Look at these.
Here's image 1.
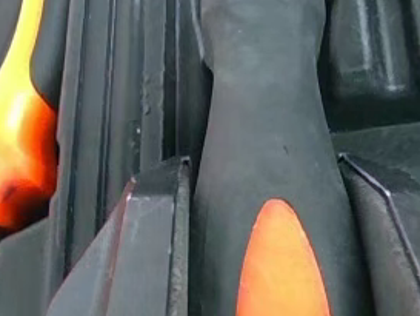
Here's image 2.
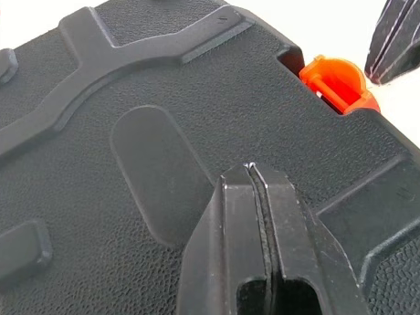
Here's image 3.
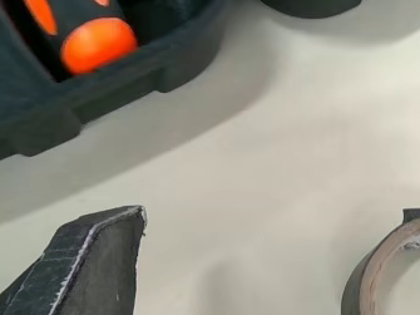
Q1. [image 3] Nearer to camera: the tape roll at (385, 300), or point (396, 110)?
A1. The nearer to the camera, of the tape roll at (385, 300) and point (396, 110), is the tape roll at (385, 300).

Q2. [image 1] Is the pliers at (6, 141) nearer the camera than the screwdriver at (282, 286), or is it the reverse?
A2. Between the pliers at (6, 141) and the screwdriver at (282, 286), the lens is nearest to the screwdriver.

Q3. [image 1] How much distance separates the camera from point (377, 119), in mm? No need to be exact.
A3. Point (377, 119) appears at a camera distance of 114 mm.

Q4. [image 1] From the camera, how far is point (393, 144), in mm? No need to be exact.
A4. The z-distance from the camera to point (393, 144) is 114 mm.

